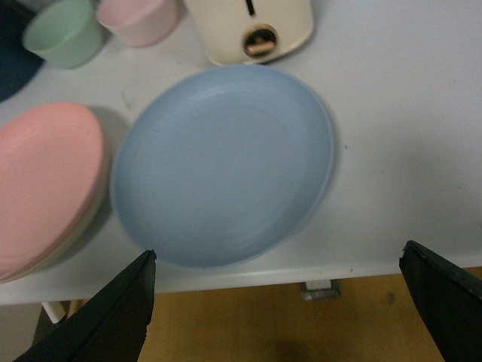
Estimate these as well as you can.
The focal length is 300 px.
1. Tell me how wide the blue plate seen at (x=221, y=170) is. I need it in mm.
219 mm
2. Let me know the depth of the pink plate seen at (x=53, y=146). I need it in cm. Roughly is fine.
39 cm
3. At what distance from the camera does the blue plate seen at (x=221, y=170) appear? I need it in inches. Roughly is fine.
12 in
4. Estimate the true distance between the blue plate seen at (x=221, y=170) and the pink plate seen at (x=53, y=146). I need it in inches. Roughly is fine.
10 in
